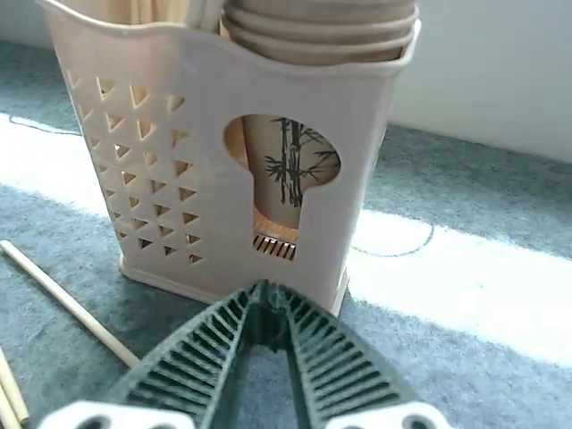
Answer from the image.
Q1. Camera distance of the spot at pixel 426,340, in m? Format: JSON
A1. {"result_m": 0.236}

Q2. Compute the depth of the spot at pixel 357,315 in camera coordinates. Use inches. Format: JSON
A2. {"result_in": 9.6}

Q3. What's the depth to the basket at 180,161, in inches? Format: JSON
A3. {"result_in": 7.0}

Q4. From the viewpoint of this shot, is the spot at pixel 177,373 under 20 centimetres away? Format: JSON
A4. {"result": true}

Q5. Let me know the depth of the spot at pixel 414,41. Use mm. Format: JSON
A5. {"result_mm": 140}

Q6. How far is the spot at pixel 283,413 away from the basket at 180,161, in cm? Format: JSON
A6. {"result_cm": 13.0}

